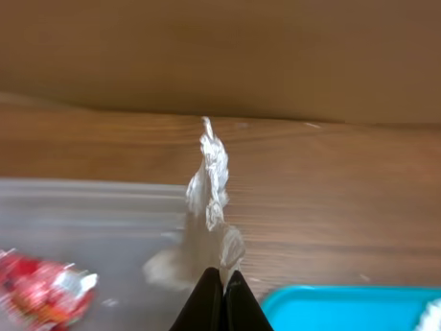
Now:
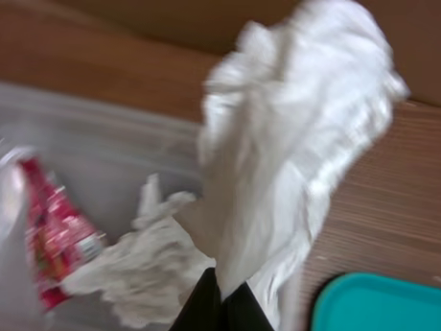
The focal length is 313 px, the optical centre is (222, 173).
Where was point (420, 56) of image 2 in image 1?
[301, 87]
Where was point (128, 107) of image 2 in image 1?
[61, 176]
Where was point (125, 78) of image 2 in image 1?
[54, 149]
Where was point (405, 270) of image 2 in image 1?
[332, 275]
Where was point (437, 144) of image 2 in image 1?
[342, 156]
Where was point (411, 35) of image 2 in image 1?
[286, 73]
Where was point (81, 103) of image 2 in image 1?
[15, 179]
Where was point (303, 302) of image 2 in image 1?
hidden
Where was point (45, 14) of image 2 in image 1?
out of view
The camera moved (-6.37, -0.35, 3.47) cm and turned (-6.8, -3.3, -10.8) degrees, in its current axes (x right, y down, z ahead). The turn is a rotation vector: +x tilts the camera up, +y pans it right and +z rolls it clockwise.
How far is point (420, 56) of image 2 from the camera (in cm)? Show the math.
Match in image 1: (301, 87)
Lens distortion: small
With the camera's turn undone = (301, 87) rotated by (6.8, 3.3, 10.8) degrees = (343, 63)
Disparity in x = 343 - 420 = -77 px
Pixels from centre = 343 - 222 = 121 px
Depth = (focal length × move right - pixels from centre × move ahead) / disparity = (313 × (-6.37) - 121 × 3.47) / (-77) = (-1993.81 - 419.87) / (-77) = -2413.68 / (-77) = 31.3 cm
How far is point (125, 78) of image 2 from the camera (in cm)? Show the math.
Match in image 1: (54, 149)
Lens distortion: small
With the camera's turn undone = (54, 149) rotated by (6.8, 3.3, 10.8) degrees = (84, 83)
Disparity in x = 84 - 125 = -41 px
Pixels from centre = 84 - 222 = -138 px
Depth = (focal length × move right - pixels from centre × move ahead) / disparity = (313 × (-6.37) - (-138) × 3.47) / (-41) = (-1993.81 - (-478.86)) / (-41) = -1514.95 / (-41) = 37.0 cm
